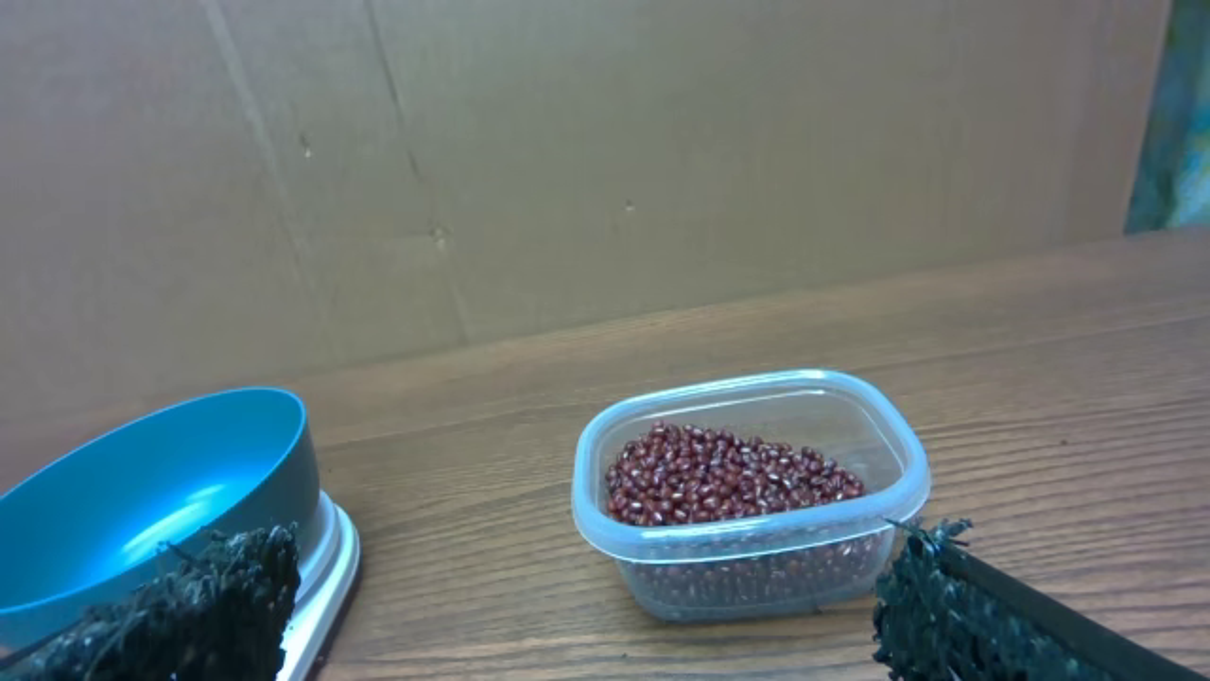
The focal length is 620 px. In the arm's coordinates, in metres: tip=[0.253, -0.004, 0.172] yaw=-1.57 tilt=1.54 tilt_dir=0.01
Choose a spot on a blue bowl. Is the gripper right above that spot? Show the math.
Blue bowl: at (203, 470)
Where the gripper would land: below the picture
Offset right in the picture: about -0.285 m
Offset up in the picture: about 0.240 m
Picture right, in the arm's axes = (cos(yaw), sin(yaw)) = (cos(-1.57), sin(-1.57)) = (0.001, -1.000)
Picture up, in the arm's axes = (-sin(yaw), cos(yaw)) = (1.000, 0.001)
Move = offset right * picture right + offset up * picture up = -0.285 * (0.001, -1.000) + 0.240 * (1.000, 0.001) = (0.240, 0.285) m
Target = tip + move = (0.253, -0.004) + (0.240, 0.285) = (0.493, 0.281) m
Length of the move = sqrt(0.240^2 + 0.285^2) = 0.373 m
Lined up (within 0.02 m)? 0.373 >= 0.02, so no
